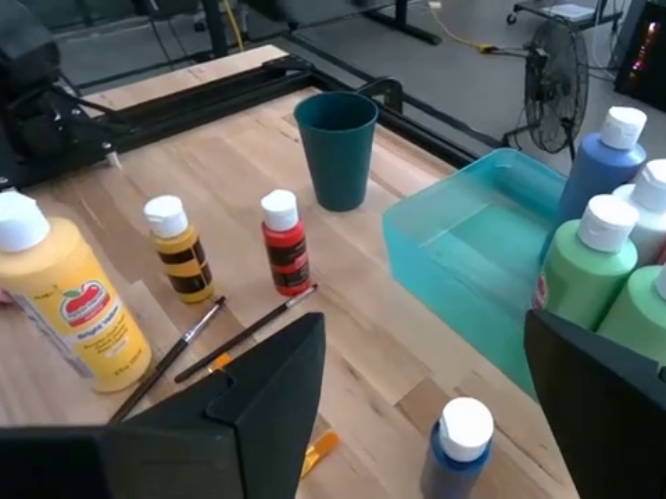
1. Suppose a sound pulse were emitted from the camera. Which would it hit sooner, the dark green cup or the yellow bottle at <40, 264>?
The yellow bottle
2. Suppose a calibration error shifted a marker from the red bottle at <280, 228> to the small blue bottle at <462, 430>. In which direction is the shift, right or left?
Right
3. Which way would you flick the dark green cup, left or right from the camera's view, to shrink its gap to the white cap at <7, 215>?
Left
4. Which of the dark green cup or the small blue bottle at <462, 430> would a ball rolled straight from the camera at constant speed take longer to hit, if aimed at each in turn?
The dark green cup
5. With x counting up from the image's left edge, would assigning the small blue bottle at <462, 430>'s x to the dark green cup by mistake give an x that is too large or too small?
Too large
6. Of the two ends of the x-interval covering the red bottle at <280, 228> and the yellow bottle at <40, 264>, which, right or left, is set by the red bottle at <280, 228>?
Right
